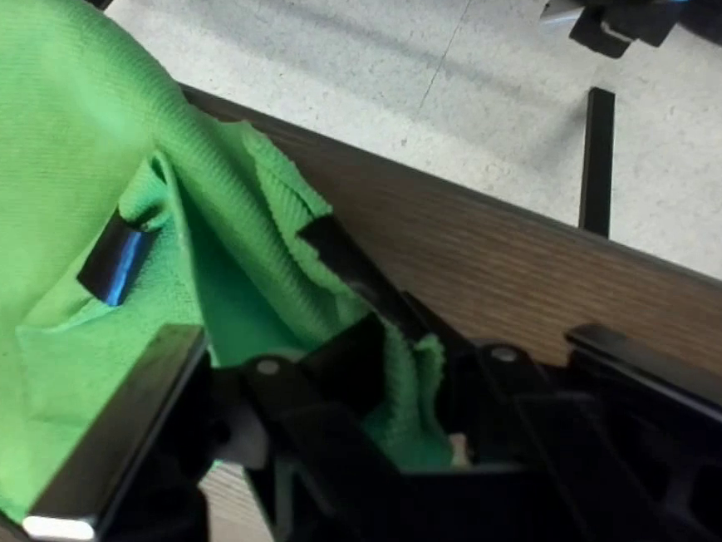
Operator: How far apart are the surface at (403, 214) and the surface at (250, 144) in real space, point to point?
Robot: I'd say 6.3 centimeters.
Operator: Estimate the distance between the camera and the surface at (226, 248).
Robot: 20.7 centimeters.
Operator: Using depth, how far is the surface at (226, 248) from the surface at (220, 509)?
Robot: 12.2 centimeters or so.
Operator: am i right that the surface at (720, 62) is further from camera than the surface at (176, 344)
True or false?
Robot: True.
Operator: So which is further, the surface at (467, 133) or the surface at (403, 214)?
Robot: It would be the surface at (467, 133).
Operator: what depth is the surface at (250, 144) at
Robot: Roughly 20.0 centimeters from the viewpoint.
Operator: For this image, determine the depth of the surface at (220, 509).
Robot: Looks like 9.6 centimeters.
